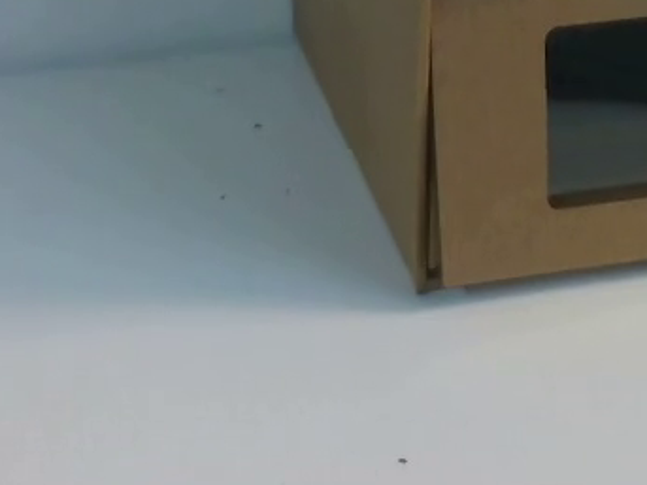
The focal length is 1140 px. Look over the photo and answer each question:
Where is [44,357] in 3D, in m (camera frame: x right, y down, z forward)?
(-0.099, 0.041, 0.413)

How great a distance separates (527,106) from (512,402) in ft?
0.342

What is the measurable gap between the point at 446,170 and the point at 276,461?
121 millimetres

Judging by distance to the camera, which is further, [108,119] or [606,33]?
[108,119]

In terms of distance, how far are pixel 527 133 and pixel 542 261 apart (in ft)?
0.178

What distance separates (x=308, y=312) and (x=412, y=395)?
0.210 feet

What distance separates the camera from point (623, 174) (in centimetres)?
43.3

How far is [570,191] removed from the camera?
0.432 m

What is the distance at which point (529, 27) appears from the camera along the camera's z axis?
385 millimetres

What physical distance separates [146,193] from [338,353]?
0.531 ft

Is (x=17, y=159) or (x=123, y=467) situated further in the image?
(x=17, y=159)

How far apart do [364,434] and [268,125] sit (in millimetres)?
252

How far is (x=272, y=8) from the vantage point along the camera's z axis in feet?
2.180

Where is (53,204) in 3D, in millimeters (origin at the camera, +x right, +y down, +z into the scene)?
(-121, -17, 521)

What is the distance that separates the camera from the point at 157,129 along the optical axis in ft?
1.924

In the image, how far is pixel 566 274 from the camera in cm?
43.5

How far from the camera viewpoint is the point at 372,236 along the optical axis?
0.471m

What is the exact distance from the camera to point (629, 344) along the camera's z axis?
0.393 meters

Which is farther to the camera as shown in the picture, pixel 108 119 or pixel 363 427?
pixel 108 119

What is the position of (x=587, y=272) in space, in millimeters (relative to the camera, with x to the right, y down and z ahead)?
(100, 11, 433)

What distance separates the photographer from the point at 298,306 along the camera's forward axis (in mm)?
428
